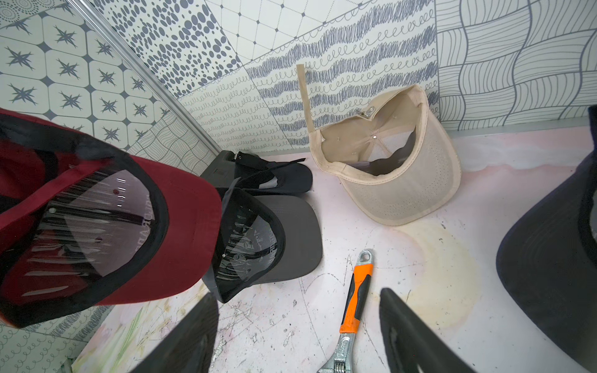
depth at the orange-handled wrench at (343, 356): 0.279 m
the orange-handled wrench at (343, 356) left/right of gripper: right
vertical aim offset for the orange-handled wrench at (343, 356), gripper frame: 0.232 m down
